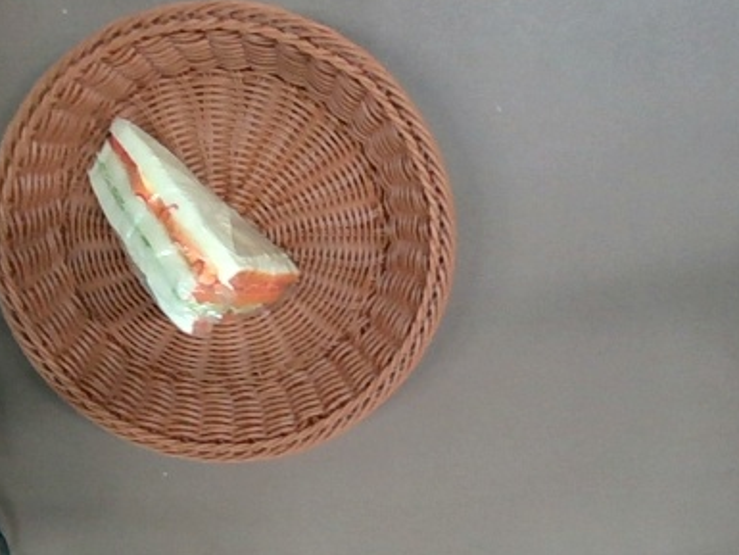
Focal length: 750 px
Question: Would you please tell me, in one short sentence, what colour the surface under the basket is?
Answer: The surface under the basket is grey.

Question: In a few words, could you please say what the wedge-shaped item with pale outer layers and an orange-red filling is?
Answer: A wrapped sandwich

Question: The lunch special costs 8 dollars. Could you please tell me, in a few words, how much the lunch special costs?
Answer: 8 dollars

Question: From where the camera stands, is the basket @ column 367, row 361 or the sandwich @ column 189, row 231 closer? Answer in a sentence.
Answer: Of the sandwich @ column 189, row 231 and the basket @ column 367, row 361, the one nearer the lens is the sandwich.

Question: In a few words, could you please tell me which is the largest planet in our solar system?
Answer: Jupiter

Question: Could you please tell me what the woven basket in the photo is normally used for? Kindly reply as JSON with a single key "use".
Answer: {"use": "holding, serving or carrying food and other small items"}

